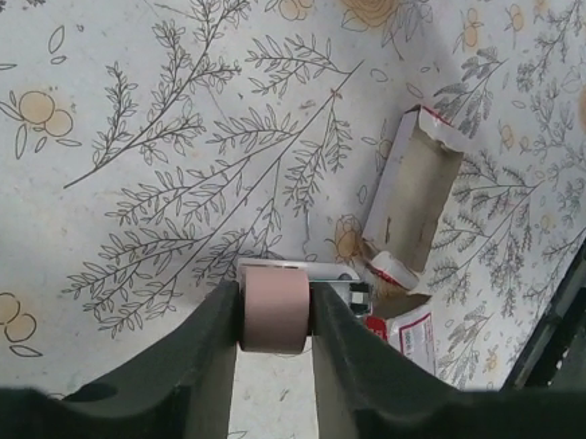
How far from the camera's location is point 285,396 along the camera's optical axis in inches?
8.47

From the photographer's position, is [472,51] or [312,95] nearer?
[312,95]

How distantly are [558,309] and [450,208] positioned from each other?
16.4 cm

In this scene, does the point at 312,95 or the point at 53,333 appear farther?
the point at 312,95

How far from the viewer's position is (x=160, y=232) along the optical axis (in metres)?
0.18

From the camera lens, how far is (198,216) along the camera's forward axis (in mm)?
188

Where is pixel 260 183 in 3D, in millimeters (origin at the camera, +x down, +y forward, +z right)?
(-14, 203, -13)

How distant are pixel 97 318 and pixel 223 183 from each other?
6.5 centimetres

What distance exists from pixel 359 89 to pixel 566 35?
19.1cm

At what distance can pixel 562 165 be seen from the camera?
13.44 inches

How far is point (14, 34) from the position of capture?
0.496 feet

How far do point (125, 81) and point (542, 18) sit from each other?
26.6cm

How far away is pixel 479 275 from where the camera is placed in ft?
0.96

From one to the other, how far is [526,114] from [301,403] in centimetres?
21.6

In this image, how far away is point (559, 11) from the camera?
332mm

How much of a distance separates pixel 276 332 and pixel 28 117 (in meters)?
0.10

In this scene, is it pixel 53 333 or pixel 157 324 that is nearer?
pixel 53 333

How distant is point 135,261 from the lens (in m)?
0.17

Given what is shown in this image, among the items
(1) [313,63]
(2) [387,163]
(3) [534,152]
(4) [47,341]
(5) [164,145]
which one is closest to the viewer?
(4) [47,341]

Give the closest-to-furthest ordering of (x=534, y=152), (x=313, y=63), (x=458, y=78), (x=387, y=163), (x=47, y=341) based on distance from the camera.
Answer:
(x=47, y=341) → (x=313, y=63) → (x=387, y=163) → (x=458, y=78) → (x=534, y=152)

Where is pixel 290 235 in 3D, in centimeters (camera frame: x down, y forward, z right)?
(0.7, 21.3, -0.1)

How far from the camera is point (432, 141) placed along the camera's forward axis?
0.844 feet

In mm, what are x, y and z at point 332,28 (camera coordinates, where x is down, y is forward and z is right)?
(-81, 223, 17)
